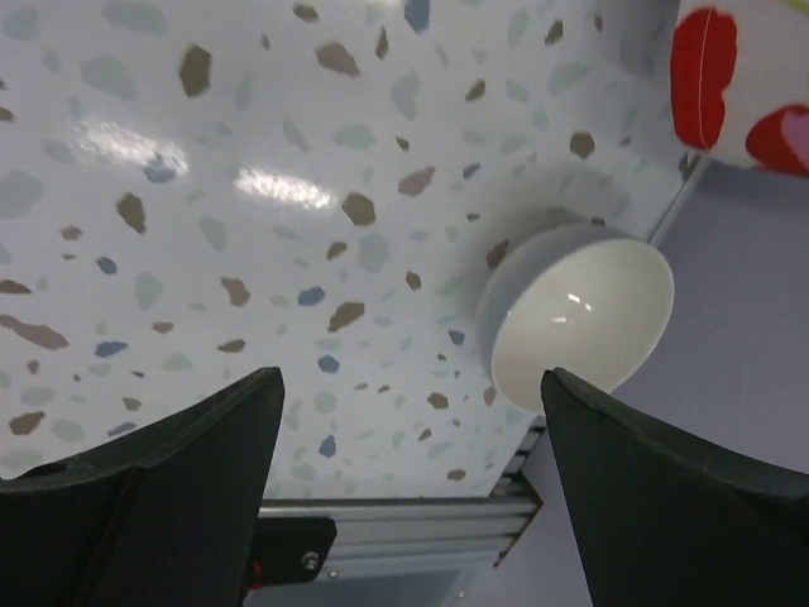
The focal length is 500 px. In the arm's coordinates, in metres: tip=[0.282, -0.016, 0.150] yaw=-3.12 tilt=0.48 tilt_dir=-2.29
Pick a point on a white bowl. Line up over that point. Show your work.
White bowl: pixel (579, 300)
Where the gripper would land: (326, 218)
Offset right in the picture ≈ 0.174 m
Offset up in the picture ≈ -0.082 m
Picture right, in the arm's axes = (cos(yaw), sin(yaw)) = (cos(-3.12), sin(-3.12)) = (-1.000, -0.022)
Picture up, in the arm's axes = (-sin(yaw), cos(yaw)) = (0.022, -1.000)
Move = offset right · picture right + offset up · picture up = 0.174 · (-1.000, -0.022) + (-0.082) · (0.022, -1.000) = (-0.176, 0.078) m
New position = tip + move = (0.282, -0.016) + (-0.176, 0.078) = (0.106, 0.062) m
Length of the move = √((-0.176)² + 0.078²) = 0.193 m
Lined up before the move (within 0.02 m)? 0.193 ≥ 0.02, so no
